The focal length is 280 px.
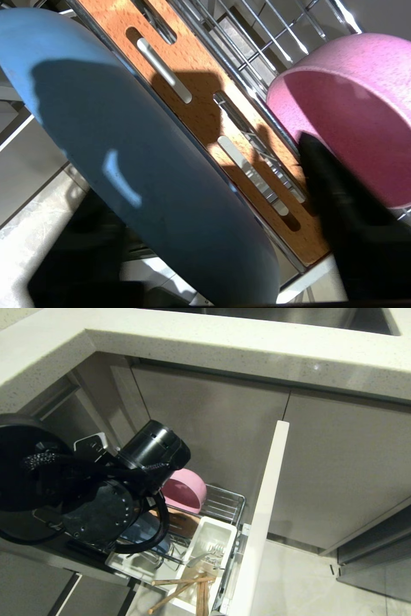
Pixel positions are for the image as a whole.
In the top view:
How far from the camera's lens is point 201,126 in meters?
0.177

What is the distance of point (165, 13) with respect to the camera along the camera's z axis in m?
0.170

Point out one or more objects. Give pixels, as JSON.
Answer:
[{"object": "upright matte light-blue round plate", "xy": [129, 172]}, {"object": "deep pink plastic bowl", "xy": [372, 115]}]

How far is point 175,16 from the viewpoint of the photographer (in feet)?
0.555

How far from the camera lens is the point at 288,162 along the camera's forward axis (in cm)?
17.9

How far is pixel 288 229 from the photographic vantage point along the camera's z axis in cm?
18.6

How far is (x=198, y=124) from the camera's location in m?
0.177

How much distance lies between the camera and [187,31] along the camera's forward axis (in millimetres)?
169
